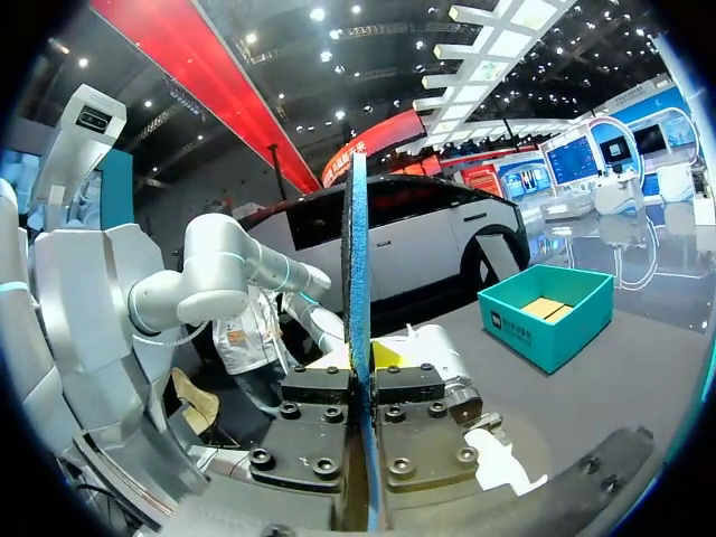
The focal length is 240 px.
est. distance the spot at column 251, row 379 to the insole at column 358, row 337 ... 1.37 metres
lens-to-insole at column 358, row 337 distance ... 0.10 metres
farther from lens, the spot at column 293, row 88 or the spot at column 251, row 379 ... the spot at column 293, row 88
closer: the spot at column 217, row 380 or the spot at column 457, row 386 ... the spot at column 457, row 386
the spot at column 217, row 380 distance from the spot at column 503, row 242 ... 3.67 metres
